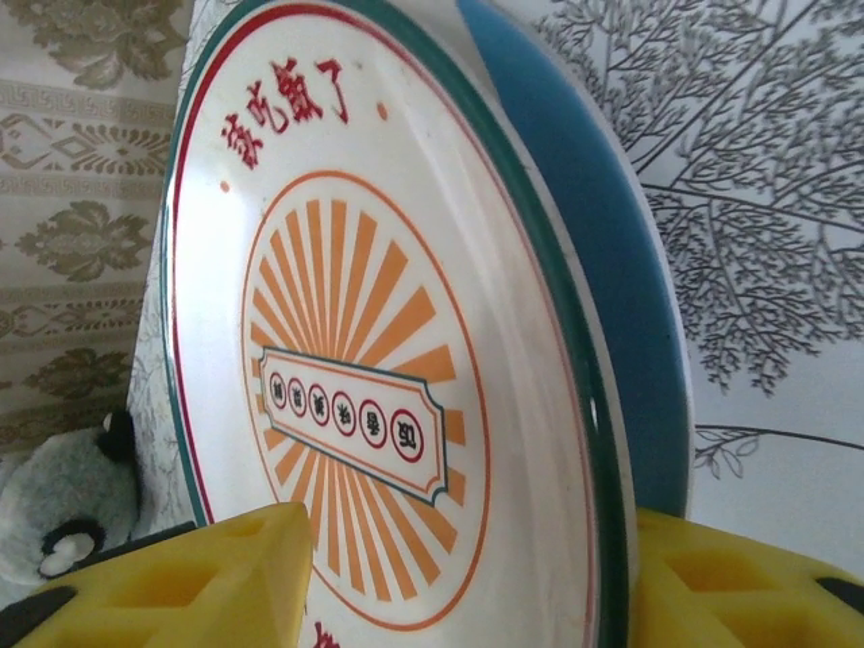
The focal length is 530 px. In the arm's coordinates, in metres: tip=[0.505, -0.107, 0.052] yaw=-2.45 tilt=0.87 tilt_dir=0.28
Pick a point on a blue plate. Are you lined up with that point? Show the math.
Blue plate: pixel (562, 127)
Where the gripper would land if lowered vertically: (512, 490)
Error right in the picture ≈ 0.009 m
Error up in the picture ≈ 0.069 m
Picture right, in the arm's axes = (cos(yaw), sin(yaw)) = (cos(-2.45), sin(-2.45)) = (-0.770, -0.638)
Picture up, in the arm's axes = (-sin(yaw), cos(yaw)) = (0.638, -0.770)
Move = error right × picture right + error up × picture up = 0.009 × (-0.770, -0.638) + 0.069 × (0.638, -0.770) = (0.037, -0.059) m
New position = tip + move = (0.505, -0.107) + (0.037, -0.059) = (0.542, -0.166) m
Distance to move = √(0.037² + (-0.059)²) = 0.070 m
Lined up (within 0.02 m)? 0.070 ≥ 0.02, so no
